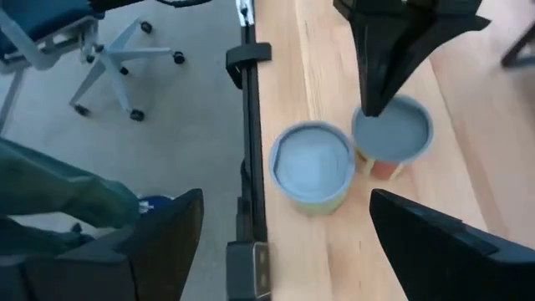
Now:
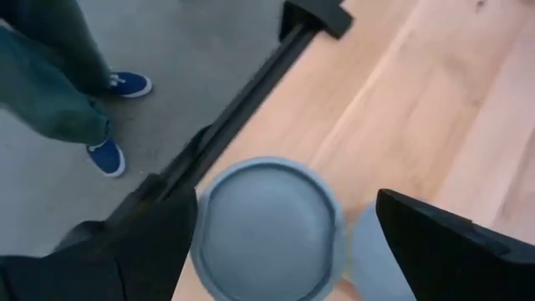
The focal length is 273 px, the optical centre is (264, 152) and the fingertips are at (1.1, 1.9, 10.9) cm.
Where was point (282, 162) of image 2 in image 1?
[294, 125]
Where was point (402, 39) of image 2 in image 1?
[303, 29]
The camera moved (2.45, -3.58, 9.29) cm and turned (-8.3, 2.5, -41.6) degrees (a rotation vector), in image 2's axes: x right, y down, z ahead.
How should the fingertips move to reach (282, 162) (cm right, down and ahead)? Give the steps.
In image 1: (294, 125)
Lens distortion: small
Corrected for the turn = (294, 125) rotated by (8.3, -2.5, 41.6) degrees = (308, 111)
Parallax in y = 111 - 162 = -51 px
Pixels from centre = 111 - 152 = -41 px
Depth = (focal length * move down - pixels from centre * move ahead) / parallax = (273 * (-3.58) - (-41) * 9.29) / (-51) = (-977.34 - (-380.89)) / (-51) = -596.45 / (-51) = 11.7 cm
Right of the camera = (x - centre x) * depth / focal length = (282 - 264) * 11.7 / 273 = 0.8 cm
Down from the camera = (y - centre y) * depth / focal length = (162 - 152) * 11.7 / 273 = 0.4 cm
From the fingertips = (right, down, depth) - fingertips = (0.8, 0.4, 11.7) - (1.1, 1.9, 10.9) = (-0.3, -1.5, 0.8) cm
If I closed now, would that point be between the fingertips? maybe
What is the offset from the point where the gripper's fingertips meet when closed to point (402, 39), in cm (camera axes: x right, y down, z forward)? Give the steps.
In image 1: (303, 29)
Lens distortion: small
Corrected for the turn = (303, 29) rotated by (8.3, -2.5, 41.6) degrees = (384, 41)
Parallax in x = 384 - 402 = -18 px
Pixels from centre = 384 - 264 = 120 px
Depth = (focal length * move right - pixels from centre * move ahead) / parallax = (273 * 2.45 - 120 * 9.29) / (-18) = (668.85 - 1114.8) / (-18) = -445.95 / (-18) = 24.8 cm
Right of the camera = (x - centre x) * depth / focal length = (402 - 264) * 24.8 / 273 = 12.5 cm
Down from the camera = (y - centre y) * depth / focal length = (39 - 152) * 24.8 / 273 = -10.3 cm
From the fingertips = (right, down, depth) - fingertips = (12.5, -10.3, 24.8) - (1.1, 1.9, 10.9) = (11.4, -12.2, 13.9) cm
If I closed now, would that point be between the fingertips? no
